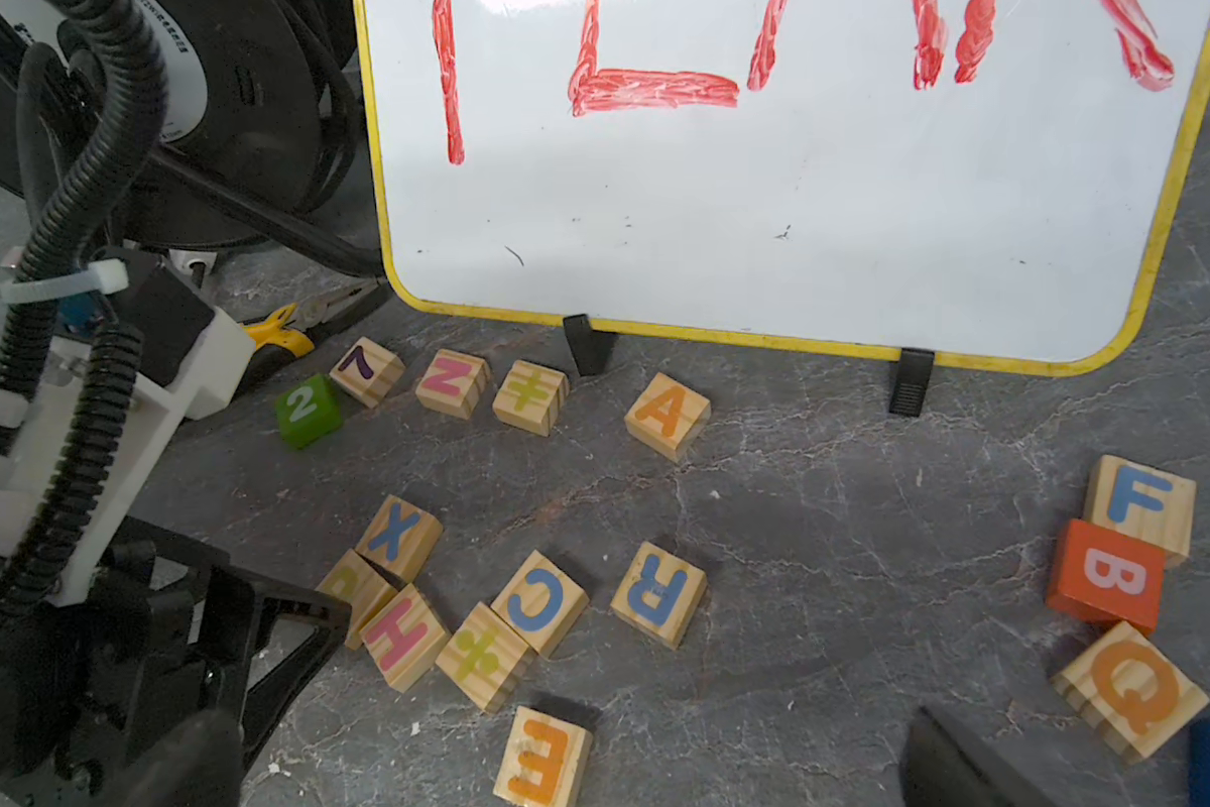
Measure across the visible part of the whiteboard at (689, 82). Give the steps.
Physical size ≈ 35.5 cm
Edges: (366, 82), (1209, 82)
Apparent size = 1209 - 366 = 843 px
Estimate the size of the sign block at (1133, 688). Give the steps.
Physical size ≈ 3.3 cm
Edges: (1094, 726), (1166, 659)
Apparent size = sqrt((1166 - 1094)^2 + (726 - 659)^2) = 98 px
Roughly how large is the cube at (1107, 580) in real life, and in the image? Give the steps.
Physical size ≈ 3.3 cm
Edges: (1098, 623), (1119, 532)
Apparent size = sqrt((1119 - 1098)^2 + (623 - 532)^2) = 93 px
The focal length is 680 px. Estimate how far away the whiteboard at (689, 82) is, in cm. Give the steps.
Depth = focal length * physical size / apparent size = 680 * 35.5 / 843 = 28.6 cm
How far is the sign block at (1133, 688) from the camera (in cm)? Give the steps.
Depth = focal length * physical size / apparent size = 680 * 3.3 / 98 = 22.9 cm
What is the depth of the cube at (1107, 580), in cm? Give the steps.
Depth = focal length * physical size / apparent size = 680 * 3.3 / 93 = 24.1 cm
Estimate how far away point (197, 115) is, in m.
0.379
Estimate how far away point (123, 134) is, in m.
0.150
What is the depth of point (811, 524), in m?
0.295
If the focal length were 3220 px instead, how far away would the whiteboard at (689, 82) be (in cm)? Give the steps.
Depth = focal length * physical size / apparent size = 3220 * 35.5 / 843 = 135.6 cm
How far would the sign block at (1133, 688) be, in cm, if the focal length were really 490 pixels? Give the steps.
Depth = focal length * physical size / apparent size = 490 * 3.3 / 98 = 16.5 cm
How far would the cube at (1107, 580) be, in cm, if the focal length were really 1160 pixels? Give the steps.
Depth = focal length * physical size / apparent size = 1160 * 3.3 / 93 = 41.2 cm
